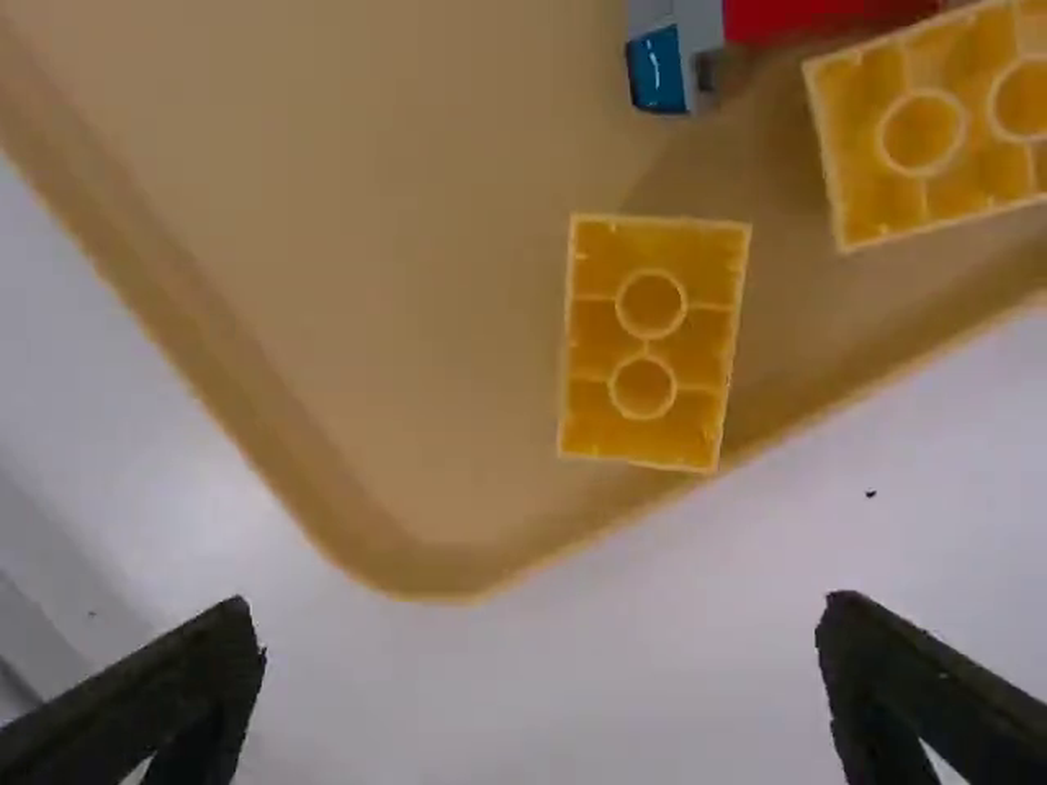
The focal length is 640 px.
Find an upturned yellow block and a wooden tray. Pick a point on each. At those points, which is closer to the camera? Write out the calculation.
Upturned yellow block: pixel (648, 344), depth ≈ 12.6 cm
Wooden tray: pixel (439, 573), depth ≈ 17.1 cm
Compare the depths: 12.6 < 17.1
Answer: upturned yellow block
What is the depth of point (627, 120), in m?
0.13
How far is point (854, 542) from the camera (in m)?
0.15
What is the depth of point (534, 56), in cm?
13.1
